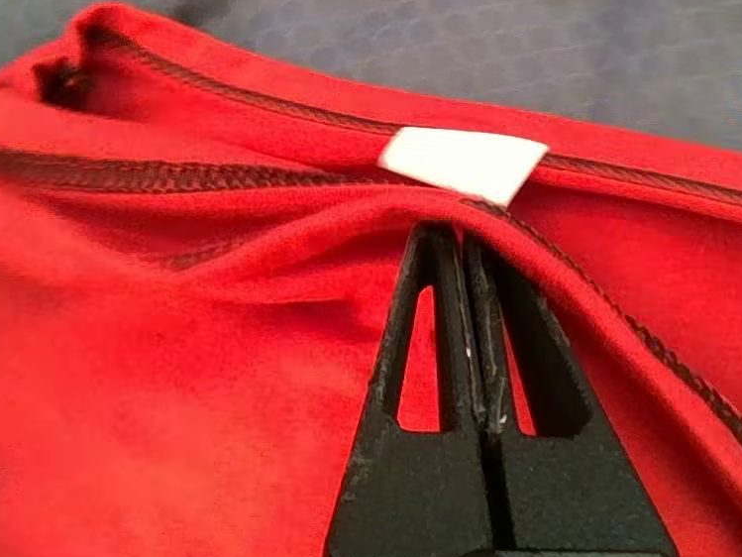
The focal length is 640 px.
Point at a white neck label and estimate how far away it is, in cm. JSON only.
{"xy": [465, 161], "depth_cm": 11.8}
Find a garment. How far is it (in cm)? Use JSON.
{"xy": [66, 348], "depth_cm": 13.4}
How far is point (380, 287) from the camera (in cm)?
12.6
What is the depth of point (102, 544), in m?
0.13
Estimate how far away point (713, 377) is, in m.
0.12
